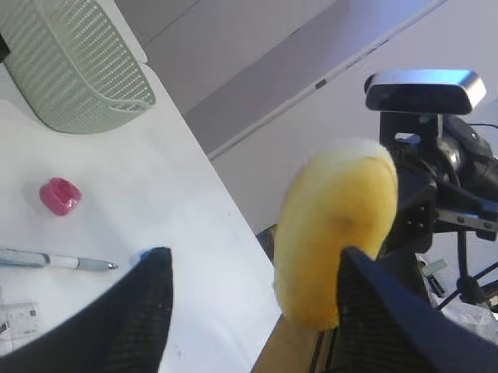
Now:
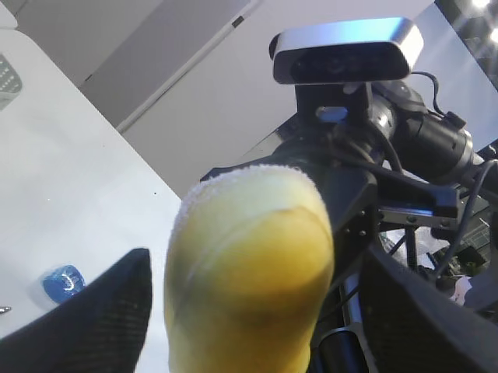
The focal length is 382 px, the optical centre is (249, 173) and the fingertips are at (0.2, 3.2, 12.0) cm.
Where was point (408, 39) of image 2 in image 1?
[474, 87]
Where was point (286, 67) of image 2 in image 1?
[377, 97]
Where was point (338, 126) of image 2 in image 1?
[411, 146]
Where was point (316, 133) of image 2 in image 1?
[392, 147]
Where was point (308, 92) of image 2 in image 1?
[391, 118]
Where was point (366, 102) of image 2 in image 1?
[437, 131]
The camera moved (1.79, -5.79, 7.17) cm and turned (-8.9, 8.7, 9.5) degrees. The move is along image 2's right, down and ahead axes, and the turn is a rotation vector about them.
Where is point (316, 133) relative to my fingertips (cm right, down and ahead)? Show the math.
Same point in image 1: (392, 147)
Lens distortion: small
Without the rotation = (392, 147) rotated by (8.9, -8.7, -9.5) degrees = (321, 70)
Parallax in y = 70 − 133 = -63 px
Pixels from centre = 70 − 173 = -103 px
Depth = (focal length × move down − pixels from centre × move ahead) / parallax = (382 × (-5.79) − (-103) × 7.17) / (-63) = (-2211.78 − (-738.51)) / (-63) = -1473.27 / (-63) = 23.4 cm
Right of the camera = (x − centre x) × depth / focal length = (316 − 249) × 23.4 / 382 = 4.1 cm
Down from the camera = (y − centre y) × depth / focal length = (133 − 173) × 23.4 / 382 = -2.5 cm
Offset = (right, down, depth) − fingertips = (4.1, -2.5, 23.4) − (0.2, 3.2, 12.0) = (3.9, -5.7, 11.4) cm
Between the fingers? no
